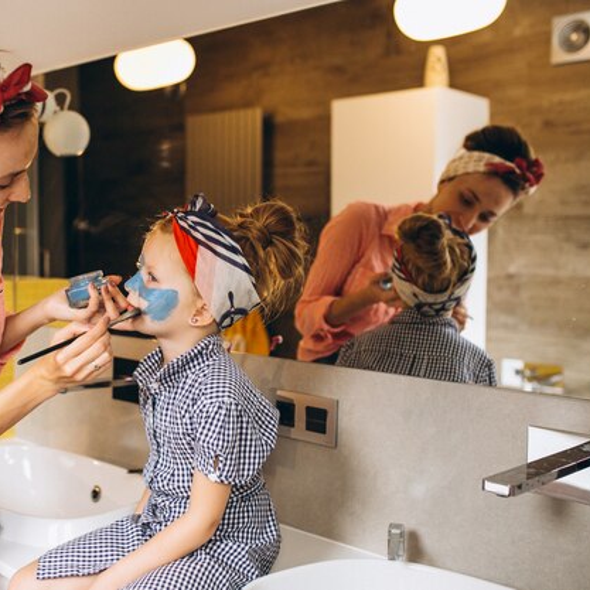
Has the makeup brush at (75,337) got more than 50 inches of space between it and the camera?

Yes.

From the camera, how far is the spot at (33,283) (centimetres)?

~251.1 centimetres.

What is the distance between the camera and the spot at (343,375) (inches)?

~77.1 inches.

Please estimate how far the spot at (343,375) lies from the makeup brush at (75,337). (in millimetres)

~409 millimetres.

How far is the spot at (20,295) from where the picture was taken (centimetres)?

~253.9 centimetres.

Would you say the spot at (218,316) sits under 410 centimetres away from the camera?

Yes.

